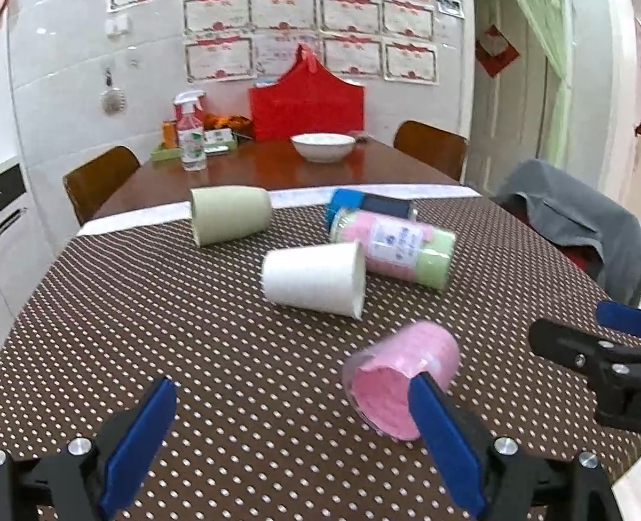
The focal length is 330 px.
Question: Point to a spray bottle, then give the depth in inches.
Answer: (192, 136), 30.2 inches

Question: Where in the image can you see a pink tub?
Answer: (400, 376)

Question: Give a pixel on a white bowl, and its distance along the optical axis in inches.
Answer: (323, 147), 31.3 inches

